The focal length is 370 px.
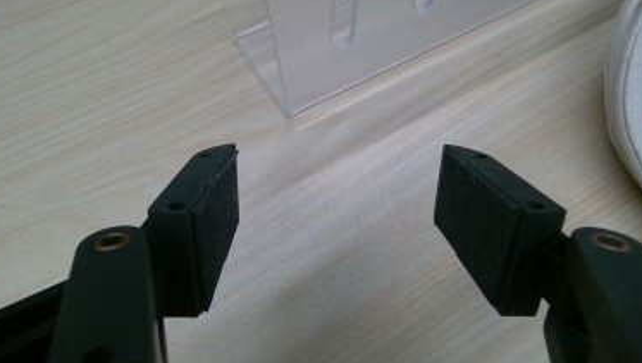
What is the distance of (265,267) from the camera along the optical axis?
13.6 centimetres

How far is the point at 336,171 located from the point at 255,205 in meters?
0.036

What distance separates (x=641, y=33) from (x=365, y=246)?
0.132 metres

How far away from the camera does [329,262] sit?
0.446ft

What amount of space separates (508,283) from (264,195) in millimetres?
95

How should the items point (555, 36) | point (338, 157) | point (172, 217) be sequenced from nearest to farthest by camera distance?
1. point (172, 217)
2. point (338, 157)
3. point (555, 36)

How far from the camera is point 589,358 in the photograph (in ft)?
0.210

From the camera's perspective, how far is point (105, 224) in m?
0.147

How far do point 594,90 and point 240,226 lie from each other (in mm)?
167

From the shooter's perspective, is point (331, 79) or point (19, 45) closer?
point (331, 79)

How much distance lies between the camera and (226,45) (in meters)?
0.194

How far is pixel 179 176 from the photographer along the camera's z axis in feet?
0.283

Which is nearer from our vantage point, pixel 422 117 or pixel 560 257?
pixel 560 257

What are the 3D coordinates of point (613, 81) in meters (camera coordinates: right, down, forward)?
(0.112, -0.038, 0.143)

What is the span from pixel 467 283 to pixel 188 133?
0.129 meters

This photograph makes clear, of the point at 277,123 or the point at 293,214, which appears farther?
the point at 277,123

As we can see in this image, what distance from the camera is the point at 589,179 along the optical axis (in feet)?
0.482

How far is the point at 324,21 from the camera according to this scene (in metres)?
0.135

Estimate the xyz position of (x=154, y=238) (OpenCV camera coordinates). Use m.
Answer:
(-0.033, 0.011, 0.073)

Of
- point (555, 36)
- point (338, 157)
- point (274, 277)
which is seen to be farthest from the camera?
point (555, 36)

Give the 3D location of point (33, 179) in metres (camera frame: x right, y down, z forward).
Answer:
(-0.124, -0.001, 0.159)

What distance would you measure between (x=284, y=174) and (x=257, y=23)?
91 mm

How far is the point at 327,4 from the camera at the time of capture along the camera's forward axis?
129 mm
